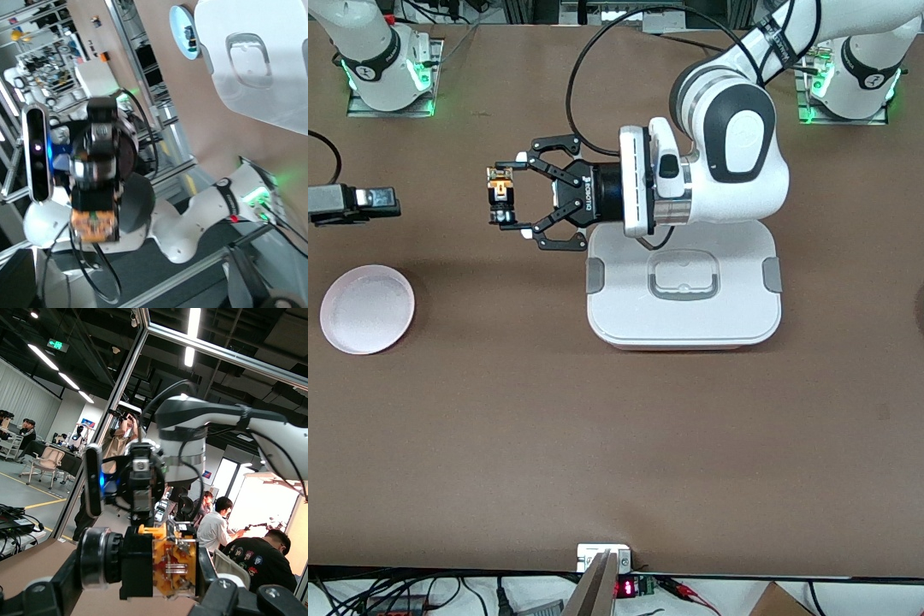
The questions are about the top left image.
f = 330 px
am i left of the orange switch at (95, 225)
Nope
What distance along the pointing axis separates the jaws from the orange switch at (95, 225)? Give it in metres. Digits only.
0.196
